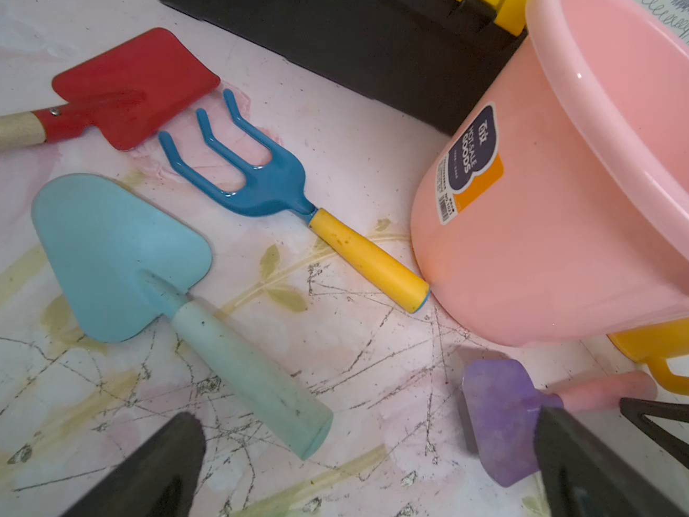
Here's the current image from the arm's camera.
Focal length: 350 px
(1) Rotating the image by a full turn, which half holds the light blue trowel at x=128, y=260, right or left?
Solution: left
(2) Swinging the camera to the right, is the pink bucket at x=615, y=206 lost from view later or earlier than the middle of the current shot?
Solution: later
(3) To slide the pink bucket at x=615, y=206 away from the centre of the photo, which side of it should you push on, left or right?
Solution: left
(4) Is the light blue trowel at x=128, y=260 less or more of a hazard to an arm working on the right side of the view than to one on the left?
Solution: less
